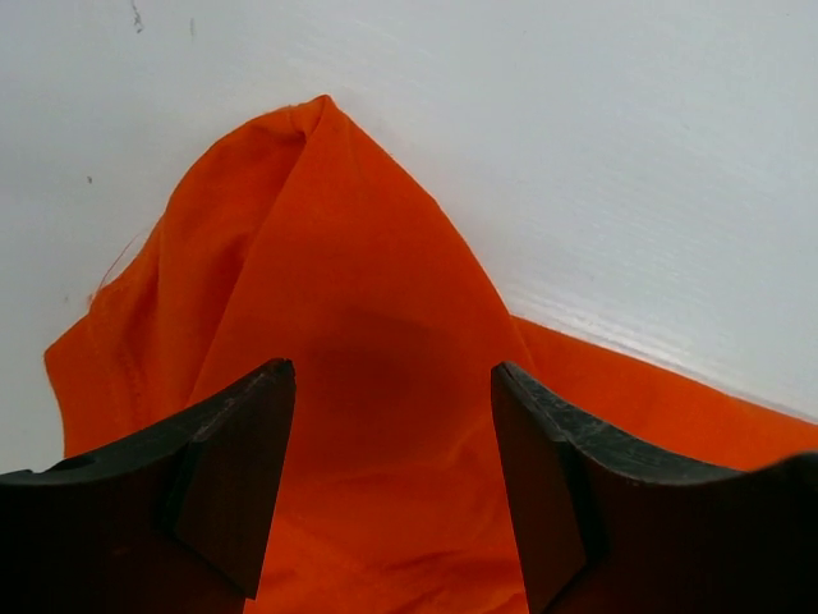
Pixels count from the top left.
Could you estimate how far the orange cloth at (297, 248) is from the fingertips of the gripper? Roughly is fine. 6cm
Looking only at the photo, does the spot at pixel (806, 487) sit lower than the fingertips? yes
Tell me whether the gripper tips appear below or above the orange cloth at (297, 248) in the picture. below
